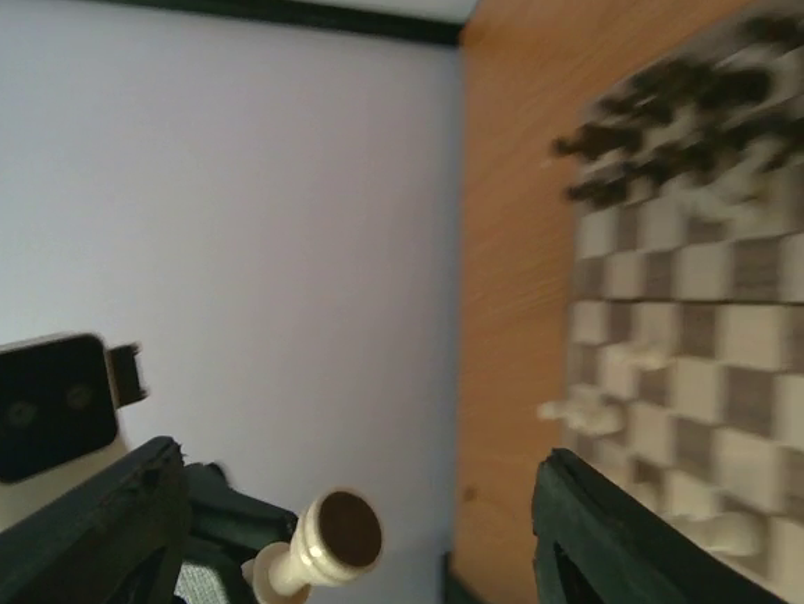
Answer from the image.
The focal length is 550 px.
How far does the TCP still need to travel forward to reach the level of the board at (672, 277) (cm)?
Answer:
Along the tool axis, the board at (672, 277) sits beyond the tool tip by 18.8 cm.
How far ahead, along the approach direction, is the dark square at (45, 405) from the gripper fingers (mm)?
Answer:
Depth-wise, along the approach, the dark square at (45, 405) lies in front of the fingers by 64 mm.
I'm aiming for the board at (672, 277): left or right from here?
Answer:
To reach the board at (672, 277), the hand has to go right.
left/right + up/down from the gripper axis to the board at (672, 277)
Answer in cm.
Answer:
To line the gripper up with the board at (672, 277) in its own frame, it should move 16.3 cm to the right and 5.8 cm down.
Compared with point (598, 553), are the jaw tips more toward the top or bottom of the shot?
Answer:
The jaw tips are closer to the top edge than point (598, 553).
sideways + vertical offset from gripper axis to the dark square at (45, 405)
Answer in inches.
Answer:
The in-plane displacement from the gripper axis to the dark square at (45, 405) amounts to 4.1 in to the left and 1.7 in down.
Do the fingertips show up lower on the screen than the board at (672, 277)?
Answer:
Yes.
